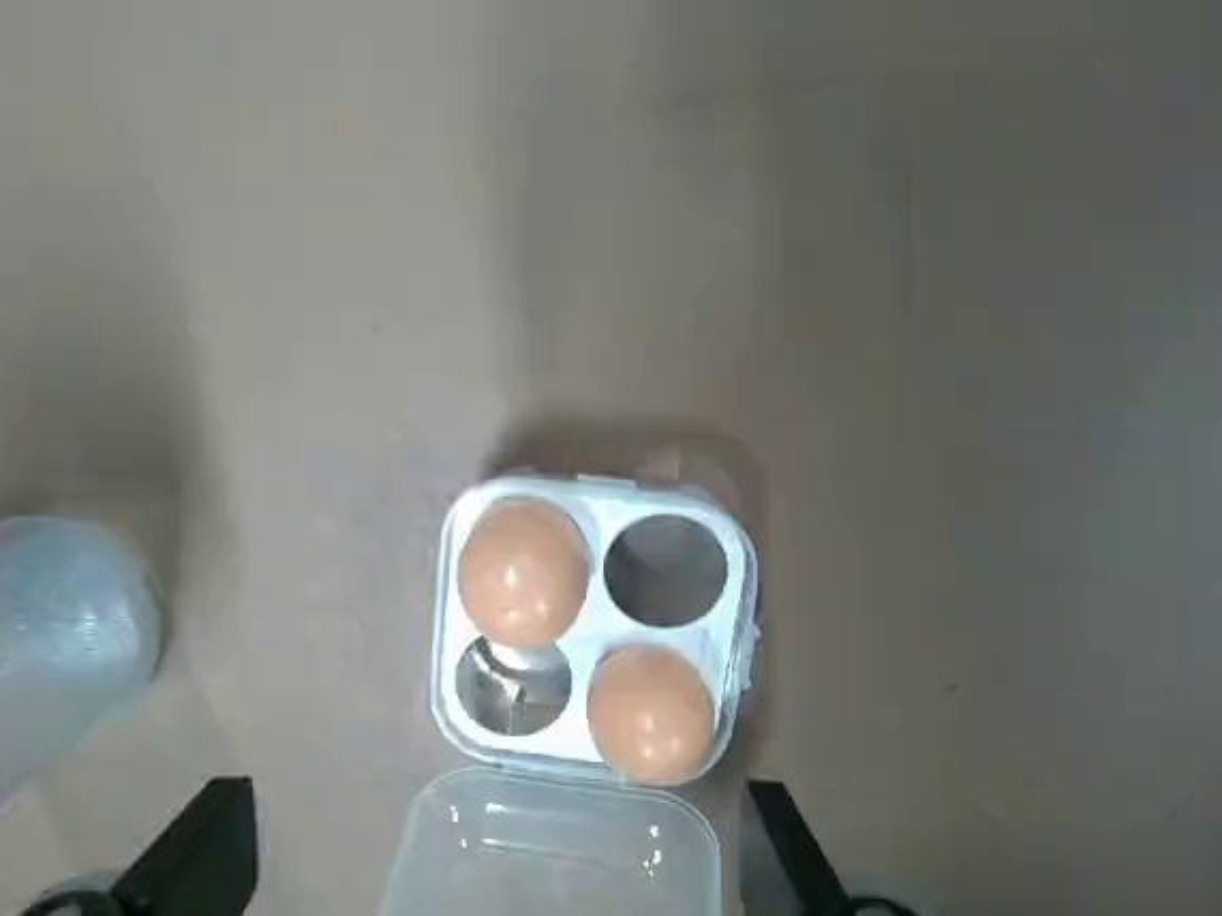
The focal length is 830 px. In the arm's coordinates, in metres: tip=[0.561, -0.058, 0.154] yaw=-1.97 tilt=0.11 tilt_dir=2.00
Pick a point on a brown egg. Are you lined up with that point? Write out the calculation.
Brown egg: at (523, 561)
Where the gripper would land: (549, 627)
Offset right in the picture ≈ -0.008 m
Offset up in the picture ≈ 0.019 m
Picture right, in the arm's axes = (cos(yaw), sin(yaw)) = (cos(-1.97), sin(-1.97)) = (-0.389, -0.921)
Picture up, in the arm's axes = (-sin(yaw), cos(yaw)) = (0.921, -0.389)
Move = offset right × picture right + offset up × picture up = -0.008 × (-0.389, -0.921) + 0.019 × (0.921, -0.389) = (0.021, 0.000) m
Goal = tip + move = (0.561, -0.058) + (0.021, 0.000) = (0.582, -0.058) m
Length of the move = √(0.021² + 0.000²) = 0.021 m
Lined up (within 0.02 m)? 0.021 ≥ 0.02, so no
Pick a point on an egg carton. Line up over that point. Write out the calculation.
Egg carton: at (508, 733)
Where the gripper would land: (549, 627)
Offset right in the picture ≈ -0.017 m
Offset up in the picture ≈ -0.049 m
Picture right, in the arm's axes = (cos(yaw), sin(yaw)) = (cos(-1.97), sin(-1.97)) = (-0.389, -0.921)
Picture up, in the arm's axes = (-sin(yaw), cos(yaw)) = (0.921, -0.389)
Move = offset right × picture right + offset up × picture up = -0.017 × (-0.389, -0.921) + (-0.049) × (0.921, -0.389) = (-0.039, 0.035) m
Goal = tip + move = (0.561, -0.058) + (-0.039, 0.035) = (0.522, -0.023) m
Length of the move = √((-0.039)² + 0.035²) = 0.052 m
Lined up already (within 0.02 m)? 0.052 ≥ 0.02, so no
